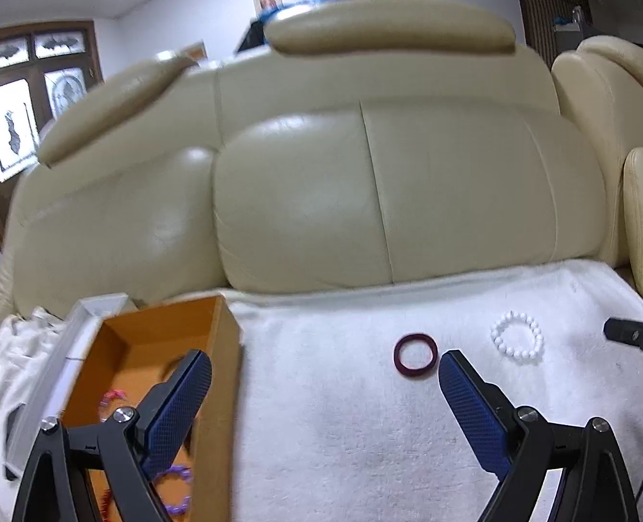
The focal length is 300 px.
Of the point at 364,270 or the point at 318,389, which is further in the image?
the point at 364,270

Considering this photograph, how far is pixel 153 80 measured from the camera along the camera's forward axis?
1.524ft

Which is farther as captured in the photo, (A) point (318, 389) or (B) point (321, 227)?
(B) point (321, 227)

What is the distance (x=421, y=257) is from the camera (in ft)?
1.18

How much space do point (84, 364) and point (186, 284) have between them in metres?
0.21

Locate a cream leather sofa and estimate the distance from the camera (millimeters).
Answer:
(372, 191), 362 millimeters

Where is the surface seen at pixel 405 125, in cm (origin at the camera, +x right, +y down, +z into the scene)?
(11.6, -18.8, 36.9)

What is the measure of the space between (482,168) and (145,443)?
16.94 inches

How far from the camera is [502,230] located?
34.8 centimetres

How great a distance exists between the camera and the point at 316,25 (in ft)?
1.33

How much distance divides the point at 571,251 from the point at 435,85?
36.4 cm

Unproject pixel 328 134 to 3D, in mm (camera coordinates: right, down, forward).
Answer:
(9, -176, 387)

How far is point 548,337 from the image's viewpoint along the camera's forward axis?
0.25 metres

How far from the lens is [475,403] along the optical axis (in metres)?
0.08

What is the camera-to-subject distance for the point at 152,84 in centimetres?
46.8

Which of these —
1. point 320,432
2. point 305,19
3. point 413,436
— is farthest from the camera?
point 305,19

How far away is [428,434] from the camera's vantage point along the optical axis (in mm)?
205

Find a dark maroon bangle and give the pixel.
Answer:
(415, 356)

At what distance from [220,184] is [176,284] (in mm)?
174

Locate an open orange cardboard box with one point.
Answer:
[222,364]

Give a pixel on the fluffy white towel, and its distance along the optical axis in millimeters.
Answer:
(347, 446), 211 millimeters

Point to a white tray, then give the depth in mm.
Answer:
(83, 326), 394 mm
